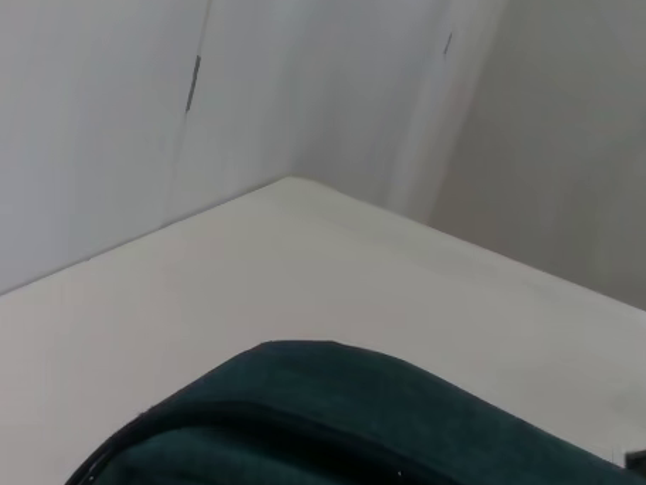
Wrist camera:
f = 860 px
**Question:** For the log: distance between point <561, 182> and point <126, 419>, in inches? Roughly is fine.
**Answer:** Somewhere around 46 inches.

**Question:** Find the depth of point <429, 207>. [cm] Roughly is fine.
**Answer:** 157 centimeters or so.

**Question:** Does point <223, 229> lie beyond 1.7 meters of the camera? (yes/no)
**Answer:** no

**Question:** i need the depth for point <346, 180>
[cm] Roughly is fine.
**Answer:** 107 centimeters.

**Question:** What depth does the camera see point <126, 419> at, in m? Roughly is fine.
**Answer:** Roughly 0.46 meters from the viewpoint.

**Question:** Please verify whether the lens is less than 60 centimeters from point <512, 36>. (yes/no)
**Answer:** no

